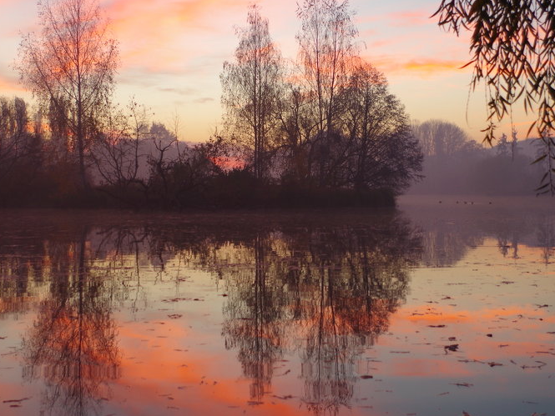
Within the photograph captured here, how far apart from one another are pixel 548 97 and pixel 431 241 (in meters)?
9.43

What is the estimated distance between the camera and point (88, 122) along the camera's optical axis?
29867 millimetres

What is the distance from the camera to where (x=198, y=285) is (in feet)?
25.3

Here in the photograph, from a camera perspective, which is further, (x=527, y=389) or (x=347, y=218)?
(x=347, y=218)

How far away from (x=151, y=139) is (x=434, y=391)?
2609 cm

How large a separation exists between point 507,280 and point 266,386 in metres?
5.35

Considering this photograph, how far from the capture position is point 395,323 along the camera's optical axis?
5535mm

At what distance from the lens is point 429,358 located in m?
4.44

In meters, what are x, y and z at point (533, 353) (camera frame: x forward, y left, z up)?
(4.61, -1.92, -1.08)

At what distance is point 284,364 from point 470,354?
55.7 inches

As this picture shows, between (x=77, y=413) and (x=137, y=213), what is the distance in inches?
868

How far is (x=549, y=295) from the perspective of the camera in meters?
7.05

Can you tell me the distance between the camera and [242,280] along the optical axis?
8050mm

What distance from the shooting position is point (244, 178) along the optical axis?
28.3 metres

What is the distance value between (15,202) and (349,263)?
23824 mm

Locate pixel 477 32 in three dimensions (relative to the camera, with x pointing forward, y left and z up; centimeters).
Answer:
(473, -156, 137)

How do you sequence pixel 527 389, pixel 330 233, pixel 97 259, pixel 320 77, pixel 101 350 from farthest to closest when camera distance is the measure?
pixel 320 77, pixel 330 233, pixel 97 259, pixel 101 350, pixel 527 389

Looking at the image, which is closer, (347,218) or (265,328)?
(265,328)

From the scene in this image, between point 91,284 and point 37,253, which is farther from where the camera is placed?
point 37,253

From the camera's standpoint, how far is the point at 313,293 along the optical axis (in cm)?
706

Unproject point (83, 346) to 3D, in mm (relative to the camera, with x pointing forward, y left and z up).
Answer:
(4730, 1493, -1066)

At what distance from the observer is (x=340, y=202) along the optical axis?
31.4 metres

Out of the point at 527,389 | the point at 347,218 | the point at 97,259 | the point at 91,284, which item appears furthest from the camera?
the point at 347,218
